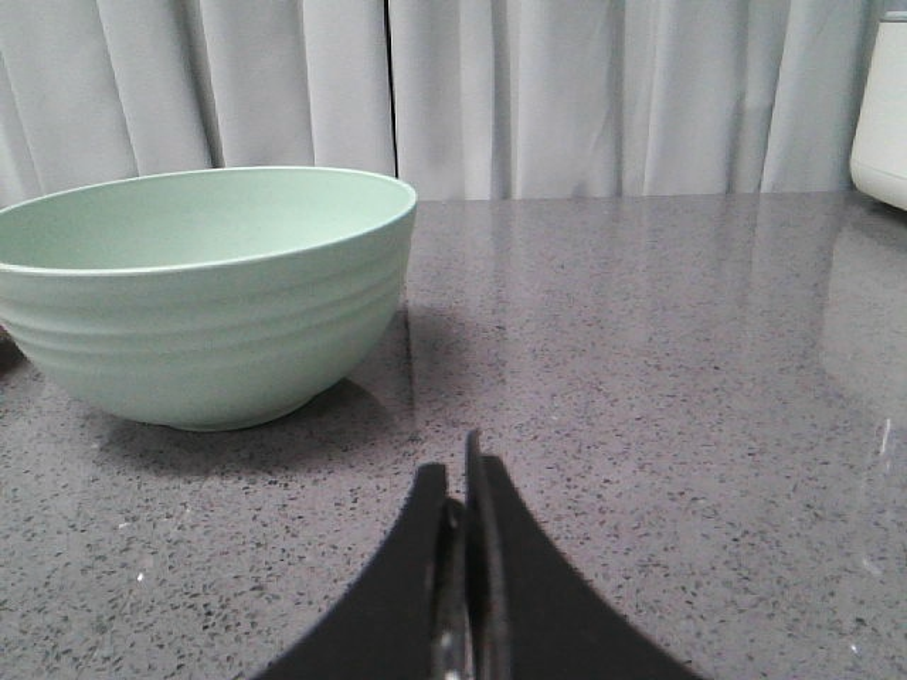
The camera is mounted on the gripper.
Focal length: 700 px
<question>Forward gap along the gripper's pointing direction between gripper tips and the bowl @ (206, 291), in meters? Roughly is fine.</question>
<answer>0.13 metres</answer>
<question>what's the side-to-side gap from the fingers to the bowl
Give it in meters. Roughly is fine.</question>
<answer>Left: 0.09 metres</answer>
